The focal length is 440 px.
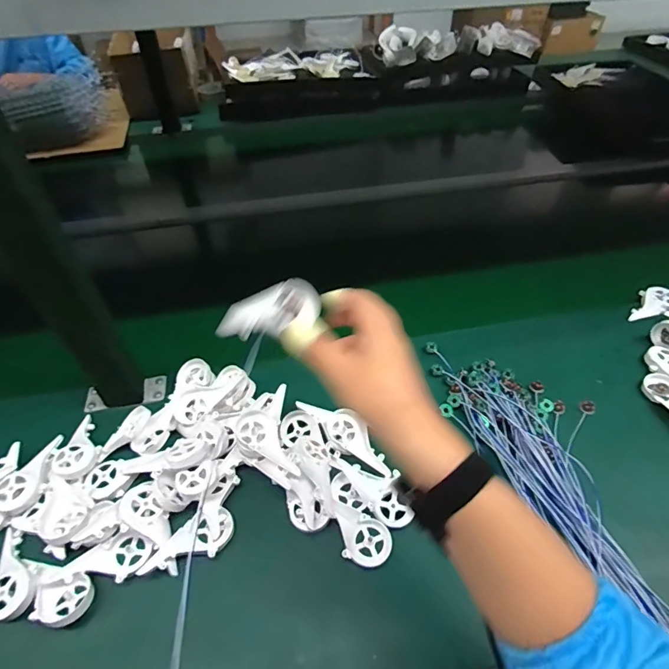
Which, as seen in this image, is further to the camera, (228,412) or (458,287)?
(458,287)

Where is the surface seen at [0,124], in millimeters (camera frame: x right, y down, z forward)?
(-763, -479, 1005)

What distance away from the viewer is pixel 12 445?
0.505 meters

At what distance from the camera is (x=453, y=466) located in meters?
0.289

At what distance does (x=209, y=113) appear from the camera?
4.052ft

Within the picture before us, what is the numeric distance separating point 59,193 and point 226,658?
129.2cm

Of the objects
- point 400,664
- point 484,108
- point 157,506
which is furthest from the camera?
point 484,108

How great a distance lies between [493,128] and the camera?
4.548ft

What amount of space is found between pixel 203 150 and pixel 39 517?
107.0 centimetres

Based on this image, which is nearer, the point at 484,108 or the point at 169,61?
the point at 169,61

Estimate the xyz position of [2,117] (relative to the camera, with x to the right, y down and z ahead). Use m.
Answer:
(-0.755, -0.492, 0.999)

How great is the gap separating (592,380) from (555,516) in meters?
0.215

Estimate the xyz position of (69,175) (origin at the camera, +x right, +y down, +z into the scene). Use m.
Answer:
(-0.709, -0.426, 1.180)

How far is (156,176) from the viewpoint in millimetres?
1276

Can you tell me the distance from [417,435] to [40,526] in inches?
15.79

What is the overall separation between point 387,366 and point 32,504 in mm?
410

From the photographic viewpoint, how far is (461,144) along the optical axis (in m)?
1.421

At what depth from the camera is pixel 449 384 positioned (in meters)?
0.573

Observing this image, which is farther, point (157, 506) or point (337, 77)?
point (337, 77)

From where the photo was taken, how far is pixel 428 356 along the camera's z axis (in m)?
0.622

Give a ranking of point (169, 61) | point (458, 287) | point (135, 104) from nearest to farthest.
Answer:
point (458, 287) → point (169, 61) → point (135, 104)

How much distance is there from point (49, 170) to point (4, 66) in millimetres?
477

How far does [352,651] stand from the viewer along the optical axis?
389 millimetres
